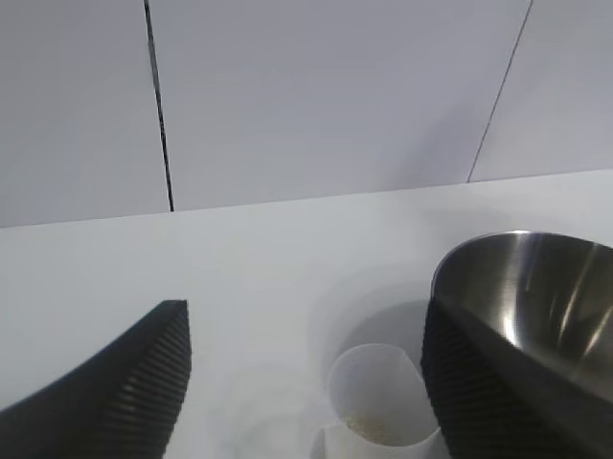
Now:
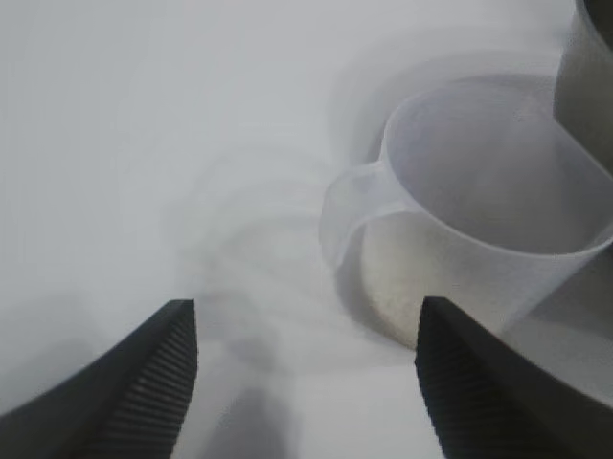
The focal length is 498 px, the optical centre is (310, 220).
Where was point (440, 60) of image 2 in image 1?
[384, 302]
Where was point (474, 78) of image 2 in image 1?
[406, 315]
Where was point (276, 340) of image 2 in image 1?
out of view
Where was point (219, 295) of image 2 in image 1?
out of view
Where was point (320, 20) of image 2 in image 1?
[307, 274]
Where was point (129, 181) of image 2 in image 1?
[189, 396]
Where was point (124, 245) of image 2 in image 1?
[188, 441]
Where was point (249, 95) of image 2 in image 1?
[262, 332]
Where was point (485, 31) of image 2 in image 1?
[414, 279]
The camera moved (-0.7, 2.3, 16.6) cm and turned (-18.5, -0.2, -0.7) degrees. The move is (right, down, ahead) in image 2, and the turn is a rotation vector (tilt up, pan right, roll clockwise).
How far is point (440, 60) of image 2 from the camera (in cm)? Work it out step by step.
Match in image 1: (384, 302)
Lens distortion: small
With the camera's turn undone = (384, 302) rotated by (18.5, 0.2, 0.7) degrees = (386, 141)
Disparity in y = 141 - 60 = 81 px
Pixels from centre = 141 - 220 = -79 px
Depth = (focal length × move down - pixels from centre × move ahead) / disparity = (498 × 2.3 - (-79) × 16.6) / 81 = (1145.4 - (-1311.4)) / 81 = 2456.8 / 81 = 30.3 cm
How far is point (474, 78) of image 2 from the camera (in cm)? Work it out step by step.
Match in image 1: (406, 315)
Lens distortion: small
With the camera's turn undone = (406, 315) rotated by (18.5, 0.2, 0.7) degrees = (407, 154)
Disparity in y = 154 - 78 = 76 px
Pixels from centre = 154 - 220 = -66 px
Depth = (focal length × move down - pixels from centre × move ahead) / disparity = (498 × 2.3 - (-66) × 16.6) / 76 = (1145.4 - (-1095.6)) / 76 = 2241 / 76 = 29.5 cm
